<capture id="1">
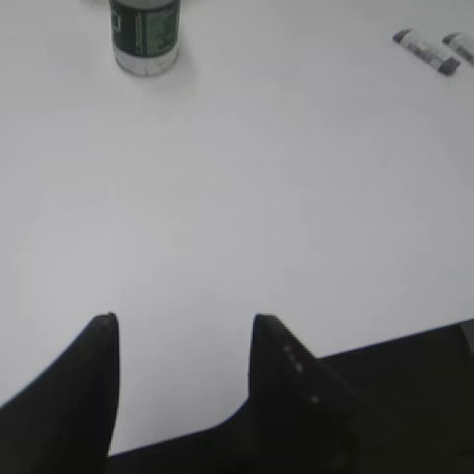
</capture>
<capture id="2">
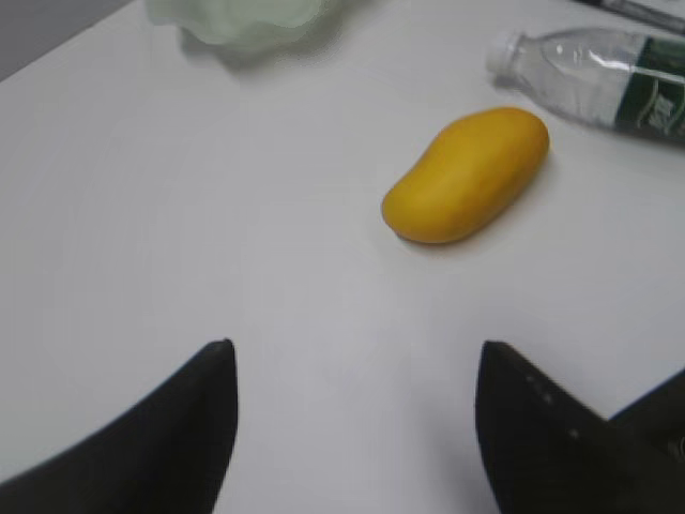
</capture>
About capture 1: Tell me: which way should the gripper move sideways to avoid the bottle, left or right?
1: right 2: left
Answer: 1: right
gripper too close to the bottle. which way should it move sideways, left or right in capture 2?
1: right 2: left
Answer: 2: left
